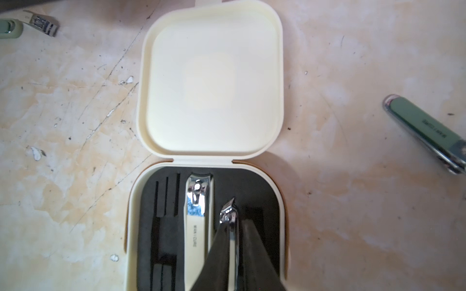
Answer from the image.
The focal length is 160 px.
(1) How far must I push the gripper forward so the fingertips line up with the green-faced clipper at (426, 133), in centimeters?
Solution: 3.1 cm
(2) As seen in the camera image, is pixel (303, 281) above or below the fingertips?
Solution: below
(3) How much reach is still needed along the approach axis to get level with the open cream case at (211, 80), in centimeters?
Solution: 8.0 cm
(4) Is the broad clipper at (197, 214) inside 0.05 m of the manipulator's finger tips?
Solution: yep
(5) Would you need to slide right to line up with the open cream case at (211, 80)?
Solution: nope
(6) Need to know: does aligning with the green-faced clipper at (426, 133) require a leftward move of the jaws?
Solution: nope
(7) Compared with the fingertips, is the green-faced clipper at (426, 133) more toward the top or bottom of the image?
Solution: top
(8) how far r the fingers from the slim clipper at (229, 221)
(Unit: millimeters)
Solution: 14 mm
